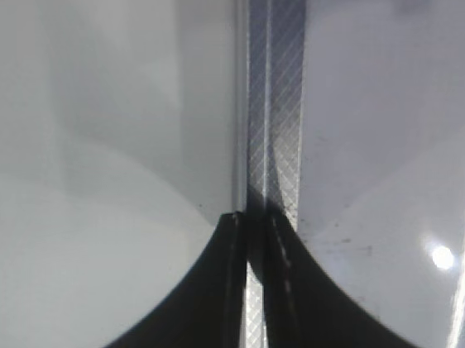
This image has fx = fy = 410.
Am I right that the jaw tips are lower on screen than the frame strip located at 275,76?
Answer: yes
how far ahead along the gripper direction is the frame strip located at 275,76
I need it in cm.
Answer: 2.5 centimetres
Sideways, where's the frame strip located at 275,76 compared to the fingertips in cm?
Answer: 0.6 centimetres to the right
